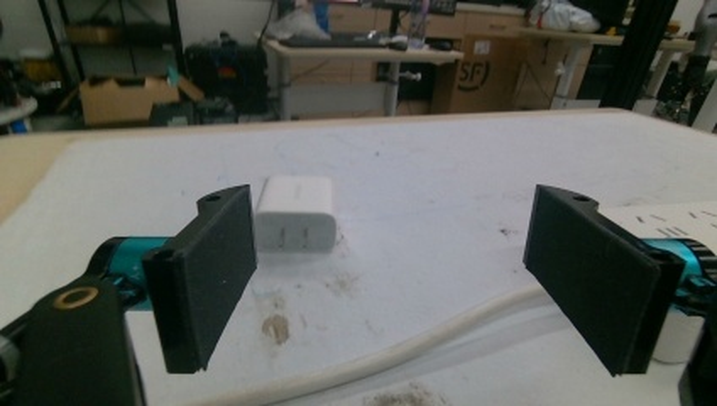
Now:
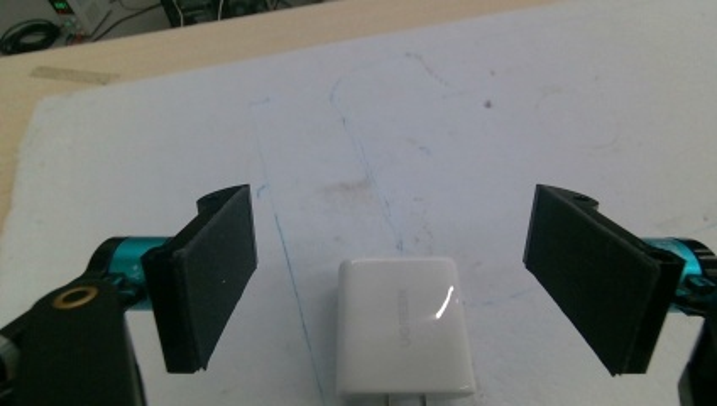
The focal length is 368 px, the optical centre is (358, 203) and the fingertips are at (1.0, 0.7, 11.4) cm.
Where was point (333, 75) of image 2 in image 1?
[278, 142]
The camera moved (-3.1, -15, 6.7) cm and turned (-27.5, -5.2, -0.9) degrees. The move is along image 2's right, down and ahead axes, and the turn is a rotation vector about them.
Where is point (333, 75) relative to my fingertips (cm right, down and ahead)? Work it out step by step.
In image 1: (278, 142)
Lens distortion: small
With the camera's turn undone = (278, 142) rotated by (27.5, 5.2, 0.9) degrees = (301, -72)
Shift in y = -72 - 75 = -147 px
Pixels from centre = -72 - 203 = -275 px
Depth = (focal length * move down - pixels from centre * move ahead) / shift = (368 * (-15) - (-275) * 6.7) / (-147) = (-5520 - (-1842.5)) / (-147) = -3677.5 / (-147) = 25.0 cm
Right of the camera = (x - centre x) * depth / focal length = (333 - 358) * 25.0 / 368 = -1.7 cm
Down from the camera = (y - centre y) * depth / focal length = (75 - 203) * 25.0 / 368 = -8.7 cm
From the fingertips = (right, down, depth) - fingertips = (-1.7, -8.7, 25.0) - (1.0, 0.7, 11.4) = (-2.7, -9.4, 13.6) cm
Between the fingers? no
